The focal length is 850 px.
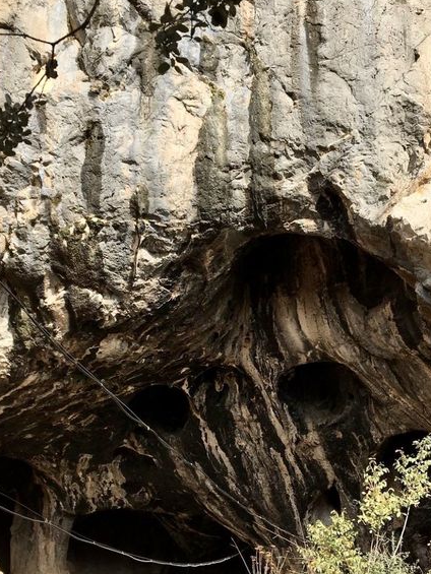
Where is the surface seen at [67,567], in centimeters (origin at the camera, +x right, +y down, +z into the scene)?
(-143, 271, 811)

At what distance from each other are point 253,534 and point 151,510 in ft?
3.51

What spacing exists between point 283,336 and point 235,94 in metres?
2.12

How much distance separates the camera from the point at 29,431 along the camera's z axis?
7.05 m

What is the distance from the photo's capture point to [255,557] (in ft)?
25.6

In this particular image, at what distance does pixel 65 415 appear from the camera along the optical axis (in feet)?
23.2

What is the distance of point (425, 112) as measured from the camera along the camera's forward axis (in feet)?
19.1

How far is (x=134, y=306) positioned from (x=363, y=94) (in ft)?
7.18

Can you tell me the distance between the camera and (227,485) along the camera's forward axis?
308 inches

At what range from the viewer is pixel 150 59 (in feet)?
20.5

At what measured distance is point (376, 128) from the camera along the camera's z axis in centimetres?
587

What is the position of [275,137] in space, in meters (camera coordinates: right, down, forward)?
(0.43, -1.06, 6.10)

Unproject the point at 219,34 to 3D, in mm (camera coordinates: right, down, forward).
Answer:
(25, -1849, 6310)

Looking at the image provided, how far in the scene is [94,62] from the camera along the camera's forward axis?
20.2 feet

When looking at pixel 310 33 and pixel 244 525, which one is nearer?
pixel 310 33

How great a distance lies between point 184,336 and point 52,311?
4.22 ft

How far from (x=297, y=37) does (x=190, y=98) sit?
89cm

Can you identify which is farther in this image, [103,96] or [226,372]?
[226,372]

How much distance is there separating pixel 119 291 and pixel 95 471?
2531 millimetres

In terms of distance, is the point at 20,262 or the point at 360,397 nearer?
the point at 20,262

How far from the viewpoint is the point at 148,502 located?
8160 millimetres
